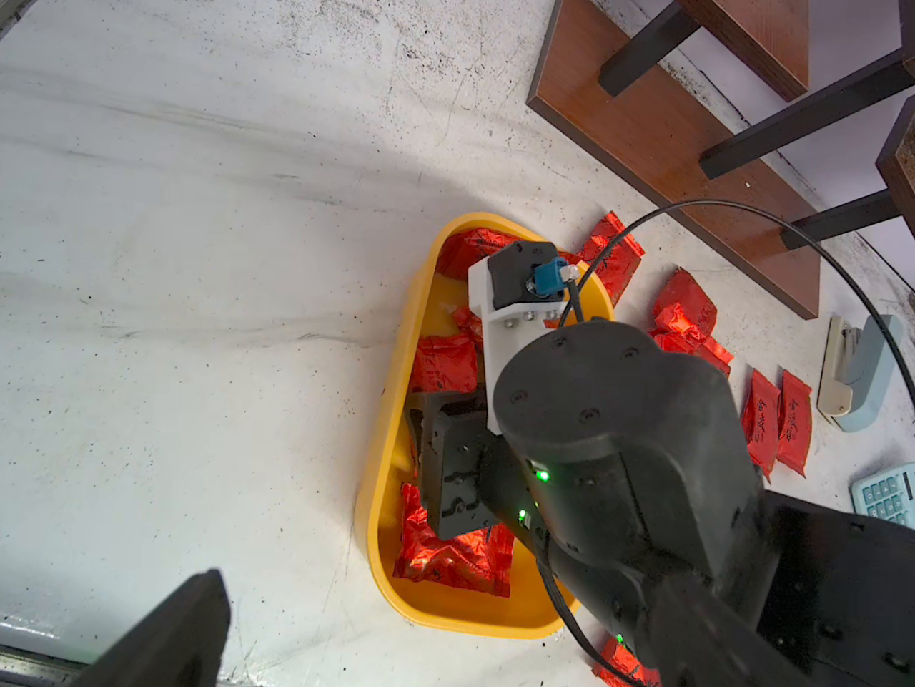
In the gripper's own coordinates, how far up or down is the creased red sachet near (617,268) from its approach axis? down by 2.6 inches
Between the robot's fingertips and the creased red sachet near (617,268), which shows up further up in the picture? the creased red sachet near (617,268)
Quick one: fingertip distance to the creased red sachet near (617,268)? approx. 15.5 inches
